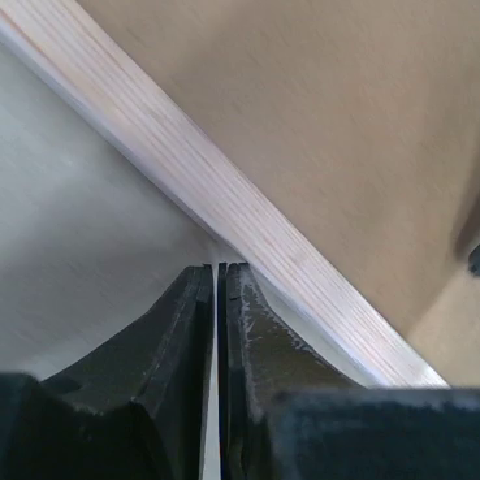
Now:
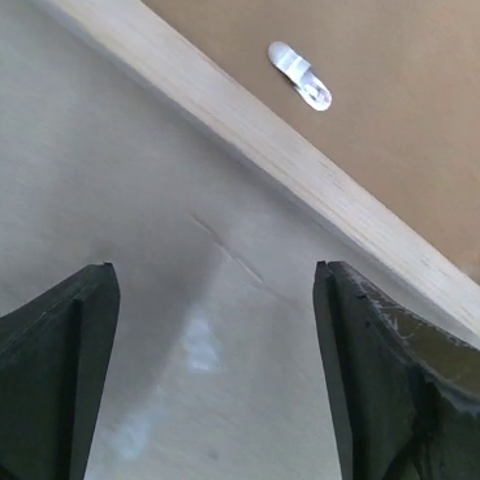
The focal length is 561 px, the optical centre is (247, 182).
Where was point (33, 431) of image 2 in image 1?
on the gripper
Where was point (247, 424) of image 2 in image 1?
out of view
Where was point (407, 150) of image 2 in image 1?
[479, 334]
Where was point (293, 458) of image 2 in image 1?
out of view
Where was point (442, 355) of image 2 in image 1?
on the gripper
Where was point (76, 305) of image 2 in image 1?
on the gripper
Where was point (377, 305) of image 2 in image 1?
on the gripper
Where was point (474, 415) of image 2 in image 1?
on the gripper
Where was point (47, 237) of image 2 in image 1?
hidden
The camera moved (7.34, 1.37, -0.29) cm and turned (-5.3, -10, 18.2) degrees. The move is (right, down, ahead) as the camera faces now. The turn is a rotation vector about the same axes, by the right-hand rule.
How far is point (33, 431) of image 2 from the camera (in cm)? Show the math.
Same point in image 1: it moves with the camera, so can't triangulate
Depth by eye ≈ 9.4 cm
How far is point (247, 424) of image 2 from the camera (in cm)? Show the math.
Same point in image 1: out of view, so can't triangulate
Depth by eye ≈ 19.4 cm
